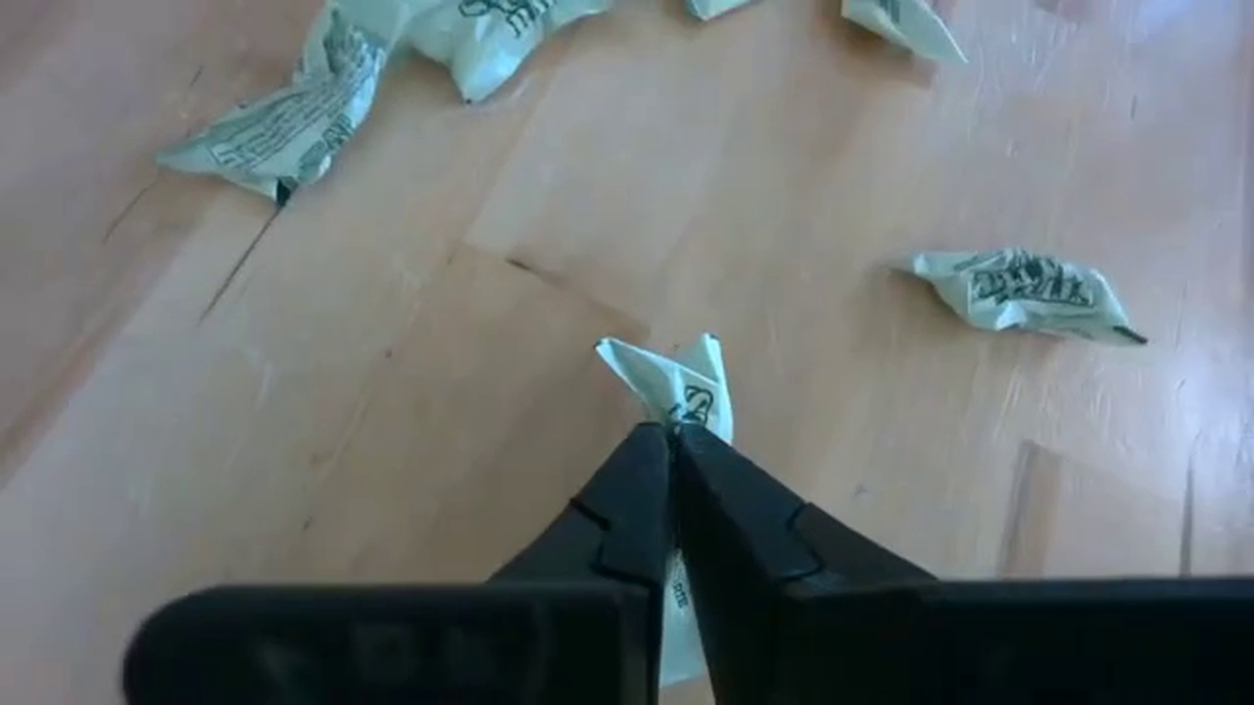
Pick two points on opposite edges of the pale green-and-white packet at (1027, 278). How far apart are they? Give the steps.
Physical size ≈ 1.8 cm
Edge pixels: (1022, 327), (1030, 251)
Size in the image = √((1030 − 1022)² + (327 − 251)²) = 76 px
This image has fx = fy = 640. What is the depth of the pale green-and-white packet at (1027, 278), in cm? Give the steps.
Distance = focal length × physical size ÷ size in the image = 640 × 1.8 ÷ 76 = 15.2 cm
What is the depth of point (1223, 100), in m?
0.188
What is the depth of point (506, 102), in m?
0.138
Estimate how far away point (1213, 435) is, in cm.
15.2
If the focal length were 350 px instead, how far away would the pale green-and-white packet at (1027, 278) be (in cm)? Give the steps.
Distance = focal length × physical size ÷ size in the image = 350 × 1.8 ÷ 76 = 8.3 cm
